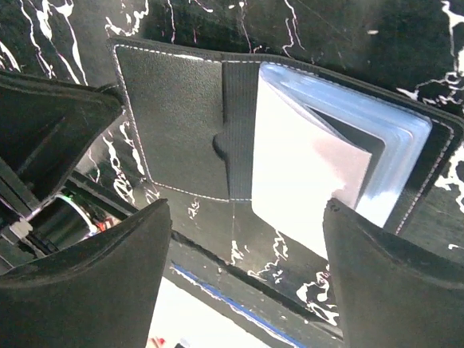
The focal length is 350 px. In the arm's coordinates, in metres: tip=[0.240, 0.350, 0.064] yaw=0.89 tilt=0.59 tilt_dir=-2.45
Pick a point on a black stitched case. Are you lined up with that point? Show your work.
Black stitched case: at (189, 86)
Going straight down, the gripper lands at: (279, 162)
Offset right in the image ≈ -0.047 m
Offset up in the image ≈ 0.028 m
Image right, in the arm's axes = (cos(yaw), sin(yaw)) = (cos(0.89), sin(0.89)) = (0.629, 0.777)
Image up, in the arm's axes = (-sin(yaw), cos(yaw)) = (-0.777, 0.629)
Move = offset right × image right + offset up × image up = -0.047 × (0.629, 0.777) + 0.028 × (-0.777, 0.629) = (-0.051, -0.019) m
Goal = tip + move = (0.240, 0.350) + (-0.051, -0.019) = (0.189, 0.331) m
Length of the move = √((-0.051)² + (-0.019)²) = 0.054 m
Lined up (within 0.02 m)? 0.054 ≥ 0.02, so no
